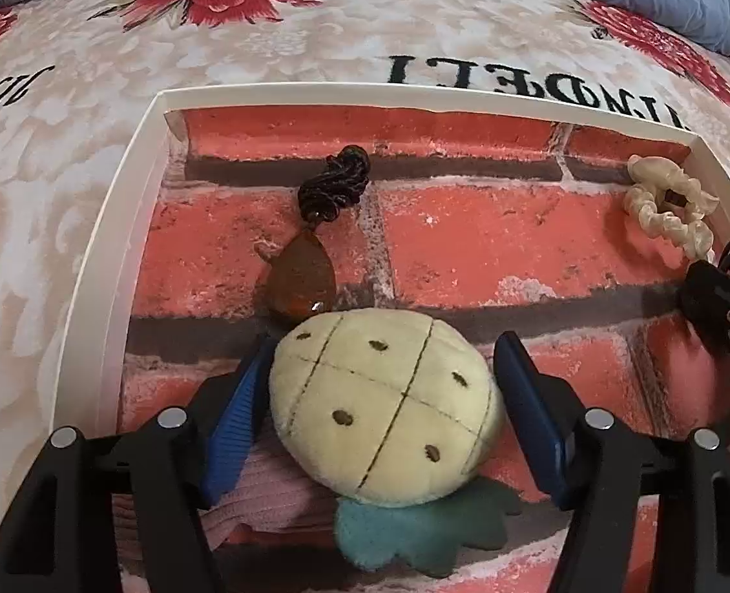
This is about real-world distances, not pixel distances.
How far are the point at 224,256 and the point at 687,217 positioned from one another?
24.0cm

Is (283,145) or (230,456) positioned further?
(283,145)

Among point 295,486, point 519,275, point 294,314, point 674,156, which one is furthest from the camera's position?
point 674,156

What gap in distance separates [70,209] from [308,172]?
0.13m

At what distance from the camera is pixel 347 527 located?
9.0 cm

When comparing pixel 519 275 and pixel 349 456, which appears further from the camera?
pixel 519 275

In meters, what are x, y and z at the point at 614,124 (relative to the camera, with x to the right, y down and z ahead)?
(0.145, -0.095, 0.183)

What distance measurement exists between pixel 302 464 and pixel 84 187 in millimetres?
177

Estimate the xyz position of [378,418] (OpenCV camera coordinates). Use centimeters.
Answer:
(0.3, 2.9, 9.0)

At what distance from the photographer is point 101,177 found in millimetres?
169

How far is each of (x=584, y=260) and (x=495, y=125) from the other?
0.267ft

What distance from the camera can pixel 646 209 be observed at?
0.518 ft

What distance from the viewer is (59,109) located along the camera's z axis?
202 millimetres

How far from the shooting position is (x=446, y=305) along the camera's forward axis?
0.484 ft

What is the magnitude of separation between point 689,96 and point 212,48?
456 millimetres

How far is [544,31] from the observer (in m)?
0.30

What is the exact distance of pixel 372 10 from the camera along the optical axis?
0.29m

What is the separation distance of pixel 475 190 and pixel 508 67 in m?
0.15

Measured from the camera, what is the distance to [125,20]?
0.930ft

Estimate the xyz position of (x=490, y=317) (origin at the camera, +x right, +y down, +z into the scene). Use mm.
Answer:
(47, 9, 146)

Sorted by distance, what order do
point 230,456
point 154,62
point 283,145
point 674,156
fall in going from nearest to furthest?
point 230,456, point 283,145, point 674,156, point 154,62

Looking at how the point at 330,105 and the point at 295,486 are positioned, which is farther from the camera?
the point at 330,105

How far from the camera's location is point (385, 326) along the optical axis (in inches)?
4.13
